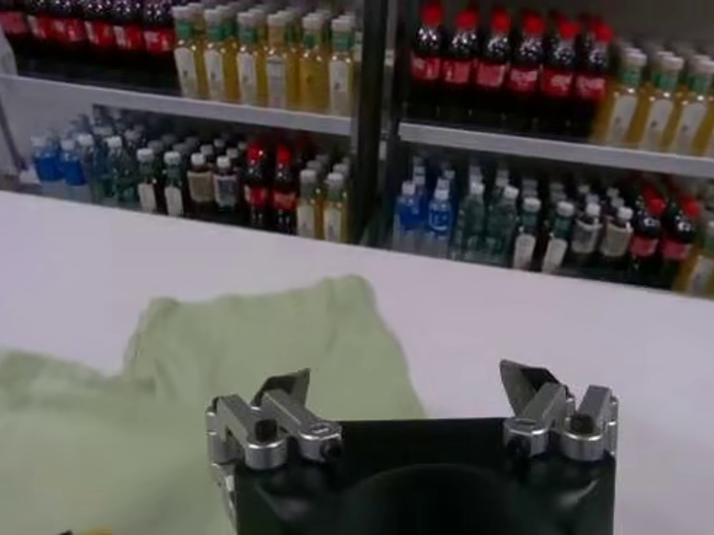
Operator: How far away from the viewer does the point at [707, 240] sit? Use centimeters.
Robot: 104.2 cm, roughly.
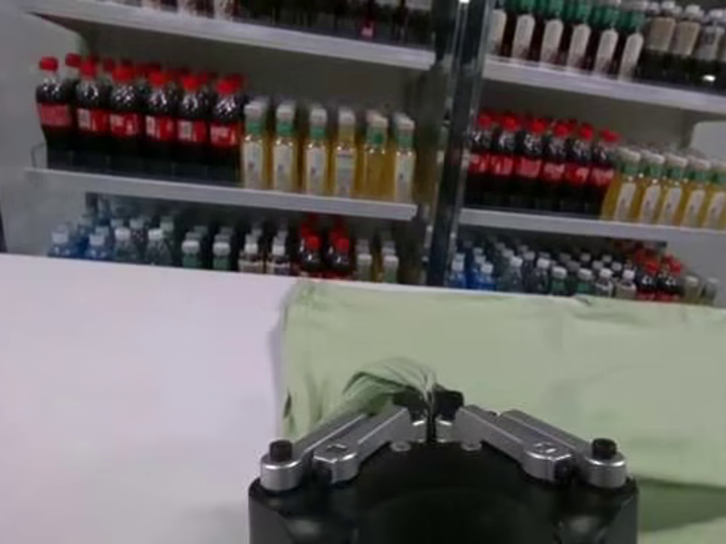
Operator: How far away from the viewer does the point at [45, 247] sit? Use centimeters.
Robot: 130.2 cm, roughly.
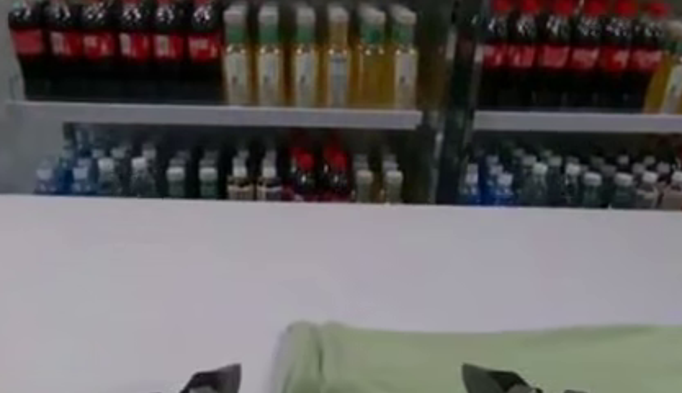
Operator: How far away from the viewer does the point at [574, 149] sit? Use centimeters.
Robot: 152.3 cm, roughly.
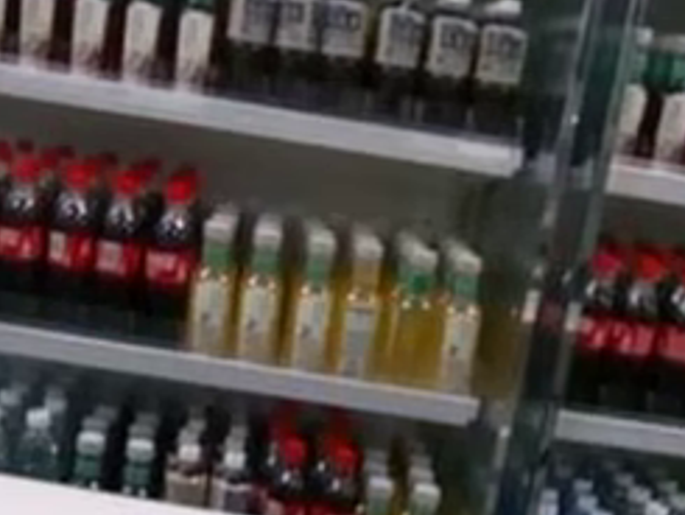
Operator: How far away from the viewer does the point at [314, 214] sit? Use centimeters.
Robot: 163.7 cm, roughly.
